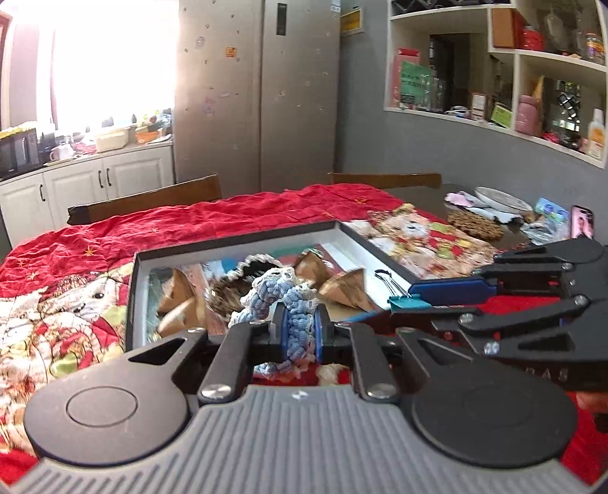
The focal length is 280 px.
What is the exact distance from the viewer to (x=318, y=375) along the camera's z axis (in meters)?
0.22

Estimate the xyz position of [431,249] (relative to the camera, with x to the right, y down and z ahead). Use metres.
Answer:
(0.228, 0.015, 0.455)

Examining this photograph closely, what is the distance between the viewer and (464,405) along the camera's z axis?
4.9 centimetres

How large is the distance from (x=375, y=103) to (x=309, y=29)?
0.56 m

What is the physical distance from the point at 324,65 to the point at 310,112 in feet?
0.99

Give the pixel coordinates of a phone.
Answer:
(581, 224)

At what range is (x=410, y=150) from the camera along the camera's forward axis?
1.21 meters

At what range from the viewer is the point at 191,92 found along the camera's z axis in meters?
1.14

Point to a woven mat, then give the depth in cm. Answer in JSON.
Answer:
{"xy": [473, 224], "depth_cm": 58.5}

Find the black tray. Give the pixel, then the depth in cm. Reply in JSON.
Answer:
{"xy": [130, 304], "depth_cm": 25.8}

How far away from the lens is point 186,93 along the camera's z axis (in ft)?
3.71

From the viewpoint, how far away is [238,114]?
129.3 centimetres

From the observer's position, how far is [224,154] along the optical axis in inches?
53.07

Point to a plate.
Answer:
(501, 198)

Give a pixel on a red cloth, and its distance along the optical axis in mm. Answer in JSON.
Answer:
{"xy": [227, 217], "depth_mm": 540}

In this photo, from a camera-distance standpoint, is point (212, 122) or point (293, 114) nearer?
point (212, 122)

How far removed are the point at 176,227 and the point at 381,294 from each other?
37.2 cm

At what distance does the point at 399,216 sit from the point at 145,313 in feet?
1.68

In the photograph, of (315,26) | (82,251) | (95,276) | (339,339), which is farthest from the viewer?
(315,26)

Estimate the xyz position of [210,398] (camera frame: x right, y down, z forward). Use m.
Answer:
(-0.020, 0.035, 0.055)

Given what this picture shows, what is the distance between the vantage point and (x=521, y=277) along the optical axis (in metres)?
0.13

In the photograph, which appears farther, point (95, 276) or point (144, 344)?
point (95, 276)
